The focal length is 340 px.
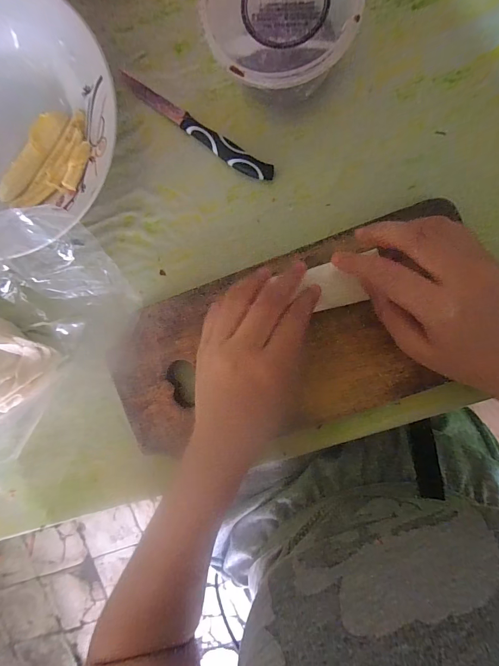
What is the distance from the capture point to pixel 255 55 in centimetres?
22.1

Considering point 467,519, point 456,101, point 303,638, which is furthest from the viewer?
point 456,101

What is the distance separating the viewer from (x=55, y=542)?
1194 mm

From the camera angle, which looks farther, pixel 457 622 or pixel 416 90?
pixel 416 90

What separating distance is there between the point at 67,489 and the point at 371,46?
46.1 centimetres

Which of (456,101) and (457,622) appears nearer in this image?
(457,622)

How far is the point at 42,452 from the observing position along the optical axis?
0.319 meters

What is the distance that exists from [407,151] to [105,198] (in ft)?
0.835

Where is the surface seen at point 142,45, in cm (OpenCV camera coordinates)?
(-8.9, -24.0, 28.3)

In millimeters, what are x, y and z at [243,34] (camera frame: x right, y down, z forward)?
(-4, -196, 221)

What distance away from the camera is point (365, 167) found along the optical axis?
272mm

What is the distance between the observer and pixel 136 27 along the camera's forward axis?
0.283 meters

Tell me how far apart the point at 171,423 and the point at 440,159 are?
0.304 m

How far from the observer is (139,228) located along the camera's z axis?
29.2 cm

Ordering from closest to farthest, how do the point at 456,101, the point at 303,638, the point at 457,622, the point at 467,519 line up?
the point at 457,622, the point at 303,638, the point at 467,519, the point at 456,101

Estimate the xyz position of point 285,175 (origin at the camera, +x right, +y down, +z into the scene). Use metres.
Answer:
(0.029, -0.129, 0.278)

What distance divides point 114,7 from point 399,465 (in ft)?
1.680

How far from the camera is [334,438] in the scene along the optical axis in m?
0.284

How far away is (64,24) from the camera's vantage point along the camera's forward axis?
251 mm

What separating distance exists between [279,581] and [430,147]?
1.147ft

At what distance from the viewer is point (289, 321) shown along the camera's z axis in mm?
208

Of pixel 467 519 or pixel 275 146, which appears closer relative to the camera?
pixel 467 519

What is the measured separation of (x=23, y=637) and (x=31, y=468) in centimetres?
151.0
